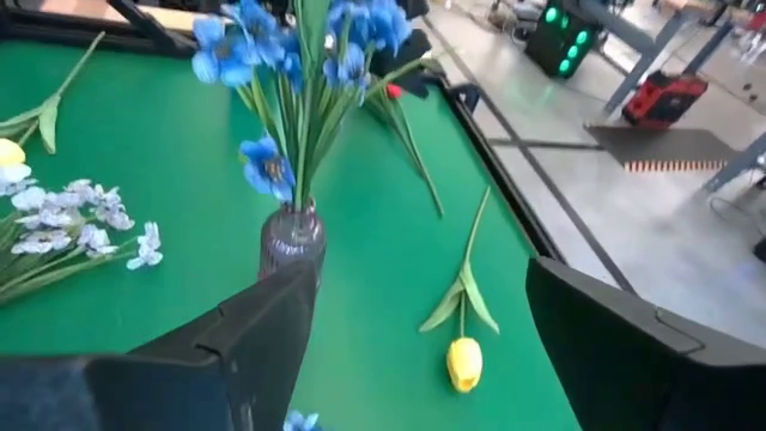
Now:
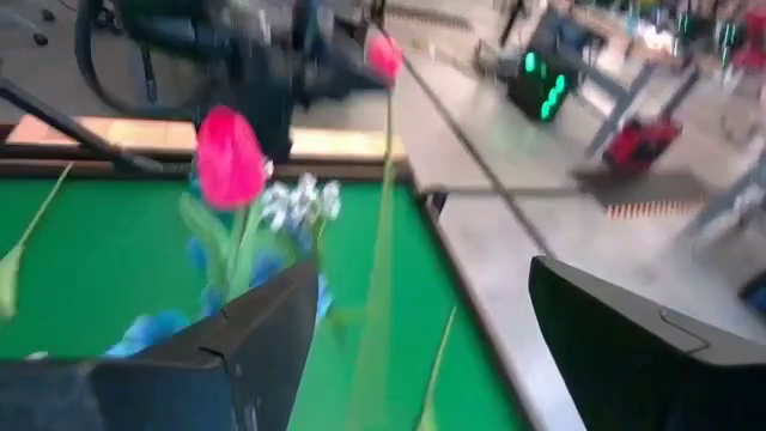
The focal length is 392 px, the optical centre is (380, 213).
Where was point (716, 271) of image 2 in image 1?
[733, 227]
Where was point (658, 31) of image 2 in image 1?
out of view
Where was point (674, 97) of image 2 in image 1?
[699, 55]
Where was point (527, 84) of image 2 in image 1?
[546, 40]
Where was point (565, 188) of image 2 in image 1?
[582, 143]
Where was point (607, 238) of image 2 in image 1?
[623, 192]
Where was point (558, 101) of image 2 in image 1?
[578, 57]
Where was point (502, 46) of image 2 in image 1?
[520, 2]
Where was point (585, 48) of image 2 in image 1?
[609, 3]
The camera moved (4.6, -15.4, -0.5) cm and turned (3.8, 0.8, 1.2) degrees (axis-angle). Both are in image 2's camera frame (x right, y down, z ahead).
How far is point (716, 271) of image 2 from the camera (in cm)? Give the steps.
Same point in image 1: (733, 227)
Lens distortion: small
Without the rotation = (733, 227) rotated by (-3.8, -0.8, -1.2) degrees = (725, 245)
Parallax in y = 245 − 271 = -26 px
Pixels from centre = 245 − 213 = 32 px
Depth = (focal length × move down − pixels from centre × move ahead) ÷ parallax = (392 × (-15.4) − 32 × (-0.5)) ÷ (-26) = (-6036.8 − (-16)) ÷ (-26) = -6020.8 ÷ (-26) = 231.6 cm
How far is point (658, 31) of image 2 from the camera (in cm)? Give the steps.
Same point in image 1: out of view, so can't triangulate
Depth by eye ≈ 284.2 cm
